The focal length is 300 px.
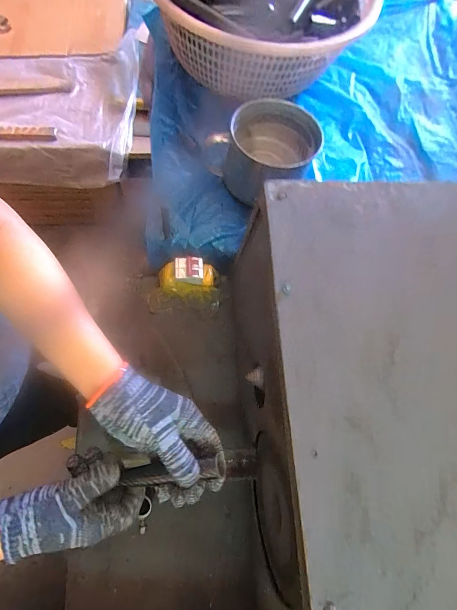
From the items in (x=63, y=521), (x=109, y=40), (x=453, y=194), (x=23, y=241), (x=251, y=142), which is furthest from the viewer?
(x=109, y=40)

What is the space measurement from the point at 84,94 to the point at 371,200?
1.222 metres

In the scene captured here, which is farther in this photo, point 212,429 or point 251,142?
point 251,142

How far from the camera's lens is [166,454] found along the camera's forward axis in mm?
254

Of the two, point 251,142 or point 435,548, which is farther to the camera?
point 251,142

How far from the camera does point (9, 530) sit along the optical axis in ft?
0.716

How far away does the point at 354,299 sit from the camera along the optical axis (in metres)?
0.319

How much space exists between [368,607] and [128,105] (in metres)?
1.316

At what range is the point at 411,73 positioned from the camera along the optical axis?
75.8cm

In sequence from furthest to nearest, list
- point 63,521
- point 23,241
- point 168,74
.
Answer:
1. point 168,74
2. point 23,241
3. point 63,521

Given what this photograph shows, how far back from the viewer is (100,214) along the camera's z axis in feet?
4.188

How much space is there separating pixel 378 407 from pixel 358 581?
139mm

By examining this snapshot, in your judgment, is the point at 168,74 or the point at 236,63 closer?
the point at 236,63

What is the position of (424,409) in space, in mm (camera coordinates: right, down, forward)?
(173, 100, 286)

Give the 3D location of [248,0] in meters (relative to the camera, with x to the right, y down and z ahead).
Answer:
(0.021, -0.472, 0.544)

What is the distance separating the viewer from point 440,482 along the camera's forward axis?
26.3 cm

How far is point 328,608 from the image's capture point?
0.693 ft

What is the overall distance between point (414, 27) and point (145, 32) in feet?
2.909

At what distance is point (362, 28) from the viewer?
0.587 meters

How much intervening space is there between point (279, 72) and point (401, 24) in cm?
43.3

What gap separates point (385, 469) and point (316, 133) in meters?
0.501

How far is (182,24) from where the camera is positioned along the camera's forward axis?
0.520 metres

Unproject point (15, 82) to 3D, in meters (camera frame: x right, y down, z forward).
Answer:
(-0.840, -0.837, 1.155)
